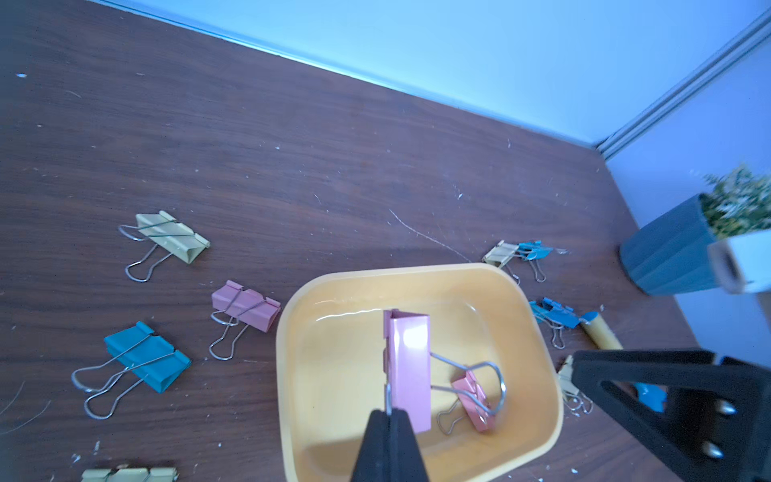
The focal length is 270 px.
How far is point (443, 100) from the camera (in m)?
0.504
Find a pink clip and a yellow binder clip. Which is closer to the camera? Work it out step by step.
Pink clip: pixel (405, 327), depth ~ 11.1 cm
Yellow binder clip: pixel (159, 226), depth ~ 24.1 cm
Comparison: 11.1 < 24.1
Closer: pink clip
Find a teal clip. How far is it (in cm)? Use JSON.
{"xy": [148, 357], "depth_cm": 20.6}
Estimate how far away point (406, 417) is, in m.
0.085
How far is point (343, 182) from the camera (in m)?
0.348
